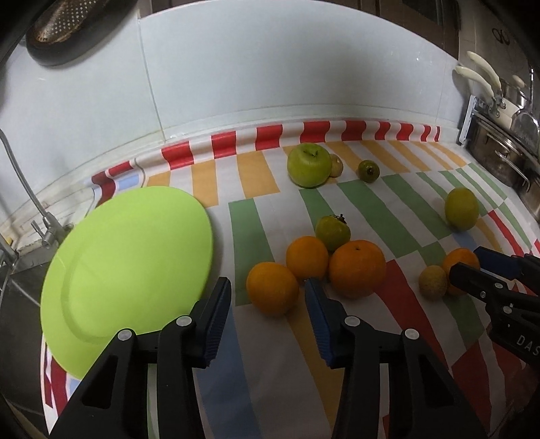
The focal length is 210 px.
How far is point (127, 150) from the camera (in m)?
0.251
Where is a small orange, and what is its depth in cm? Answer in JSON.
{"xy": [357, 268], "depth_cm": 12.1}
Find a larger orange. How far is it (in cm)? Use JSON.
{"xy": [272, 288], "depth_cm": 12.0}
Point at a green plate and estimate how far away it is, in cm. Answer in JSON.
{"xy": [134, 265], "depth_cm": 16.1}
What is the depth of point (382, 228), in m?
0.180
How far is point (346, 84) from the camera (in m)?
0.260
